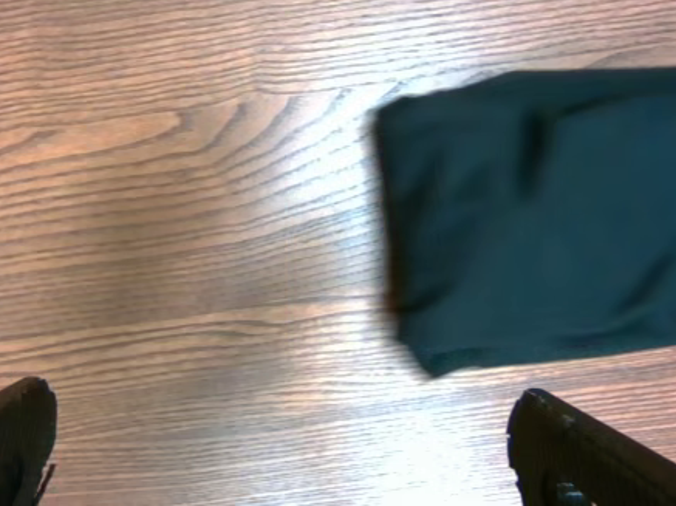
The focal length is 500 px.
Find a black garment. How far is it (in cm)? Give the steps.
Position in the image: (582, 181)
Endpoints: (574, 72), (601, 354)
Span in pixels = sqrt((601 - 574)^2 + (354 - 72)^2) = 283 px
Physical span: about 17.3 cm
Distance = focal length * physical span / span in pixels = 500 * 17.3 / 283 = 30.6 cm
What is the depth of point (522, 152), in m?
0.297
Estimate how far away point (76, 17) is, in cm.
29.0
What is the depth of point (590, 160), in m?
0.296
